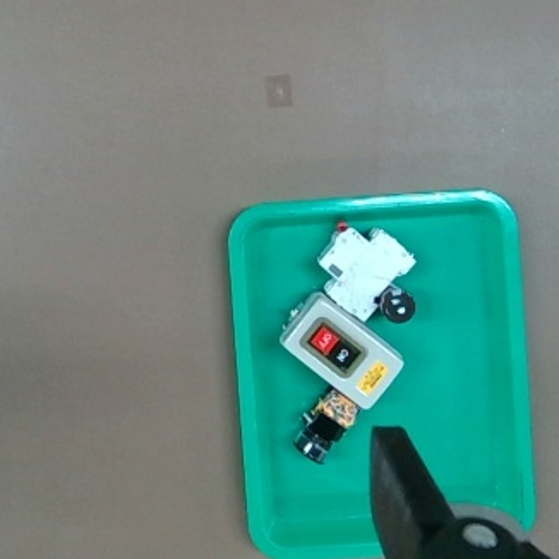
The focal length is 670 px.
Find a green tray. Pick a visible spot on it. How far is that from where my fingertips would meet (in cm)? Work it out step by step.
Where the fingertips would meet: pixel (177, 442), depth ~ 16.4 cm
Green tray: pixel (460, 396), depth ~ 62.7 cm
Forward = object depth - fingertip depth = 62.7 - 16.4 = 46.3 cm
Right of the fingertips ~ 23.8 cm
Down from the fingertips ~ 13.3 cm
Straight-line distance = sqrt(forward**2 + right**2 + down**2) = sqrt(46.3**2 + 23.8**2 + 13.3**2) = 53.7 cm
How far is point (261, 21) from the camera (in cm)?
62.9
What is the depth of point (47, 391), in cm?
63.7
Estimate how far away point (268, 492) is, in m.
0.621
